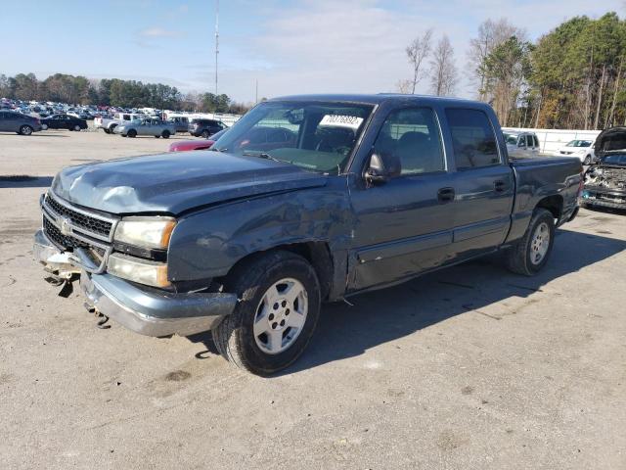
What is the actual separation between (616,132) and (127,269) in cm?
1286

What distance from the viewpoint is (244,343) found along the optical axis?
131 inches

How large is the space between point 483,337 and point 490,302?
39.4 inches

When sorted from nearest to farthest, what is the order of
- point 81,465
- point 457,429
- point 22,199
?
point 81,465, point 457,429, point 22,199

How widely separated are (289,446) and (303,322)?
3.25 ft

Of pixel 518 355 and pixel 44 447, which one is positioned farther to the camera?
pixel 518 355

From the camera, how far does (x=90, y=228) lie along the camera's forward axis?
3.27 m

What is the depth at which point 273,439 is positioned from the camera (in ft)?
9.48

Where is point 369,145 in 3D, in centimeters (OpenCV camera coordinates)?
(42, -67, 393)

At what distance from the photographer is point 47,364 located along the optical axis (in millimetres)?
3547

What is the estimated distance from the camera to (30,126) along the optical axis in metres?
34.5

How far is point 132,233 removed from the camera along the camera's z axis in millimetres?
2986

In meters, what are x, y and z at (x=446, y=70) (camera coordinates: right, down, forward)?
(12.22, -15.08, 47.94)

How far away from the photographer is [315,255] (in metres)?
3.74

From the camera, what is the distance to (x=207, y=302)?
3.04 meters

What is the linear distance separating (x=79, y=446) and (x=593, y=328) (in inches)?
170

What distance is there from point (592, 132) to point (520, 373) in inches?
1562

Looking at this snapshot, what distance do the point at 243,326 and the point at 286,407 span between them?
1.84ft

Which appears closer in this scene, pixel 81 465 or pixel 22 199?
pixel 81 465

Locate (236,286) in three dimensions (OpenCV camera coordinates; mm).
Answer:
(-473, 316, 3227)

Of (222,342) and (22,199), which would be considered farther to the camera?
(22,199)

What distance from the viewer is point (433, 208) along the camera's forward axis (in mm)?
4391

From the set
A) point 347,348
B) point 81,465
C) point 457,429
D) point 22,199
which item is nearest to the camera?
point 81,465
